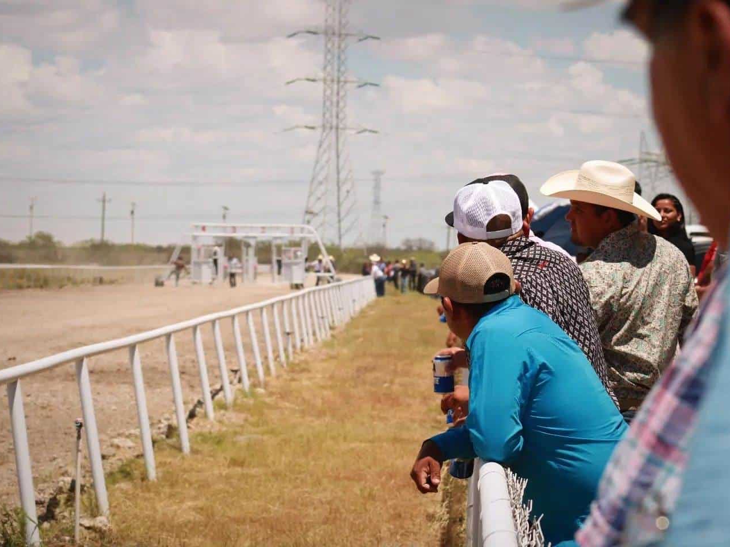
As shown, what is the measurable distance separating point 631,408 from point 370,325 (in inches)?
819

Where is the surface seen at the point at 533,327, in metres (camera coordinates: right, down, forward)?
(0.48, 0.15, 2.92)

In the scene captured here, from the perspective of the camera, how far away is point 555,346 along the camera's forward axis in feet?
9.56

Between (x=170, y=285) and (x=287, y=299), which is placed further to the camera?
(x=170, y=285)

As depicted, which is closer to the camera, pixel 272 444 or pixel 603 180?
pixel 603 180

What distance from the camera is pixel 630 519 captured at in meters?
0.98

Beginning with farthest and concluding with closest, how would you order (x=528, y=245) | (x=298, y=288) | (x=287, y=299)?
(x=298, y=288) → (x=287, y=299) → (x=528, y=245)

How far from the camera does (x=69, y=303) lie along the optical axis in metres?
29.1

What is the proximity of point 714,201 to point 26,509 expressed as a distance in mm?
4579

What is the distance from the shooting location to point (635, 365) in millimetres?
4136

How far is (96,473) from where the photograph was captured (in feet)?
19.5

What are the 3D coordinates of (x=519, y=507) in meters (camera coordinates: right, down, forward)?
(0.42, 0.63, 2.80)

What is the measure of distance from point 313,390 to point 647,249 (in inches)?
319

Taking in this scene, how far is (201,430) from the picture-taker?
29.4ft

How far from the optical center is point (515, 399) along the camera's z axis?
109 inches

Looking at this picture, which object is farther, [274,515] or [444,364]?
[274,515]

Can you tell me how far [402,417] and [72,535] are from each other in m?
4.99

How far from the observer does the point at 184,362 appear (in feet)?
46.1

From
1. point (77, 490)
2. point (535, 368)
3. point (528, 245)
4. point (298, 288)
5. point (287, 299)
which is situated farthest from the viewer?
point (298, 288)

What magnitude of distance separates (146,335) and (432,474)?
460 cm

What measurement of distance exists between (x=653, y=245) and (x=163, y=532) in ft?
10.1

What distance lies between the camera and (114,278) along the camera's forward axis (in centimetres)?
4930

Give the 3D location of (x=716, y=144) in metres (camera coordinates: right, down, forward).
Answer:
(0.31, -0.11, 0.92)
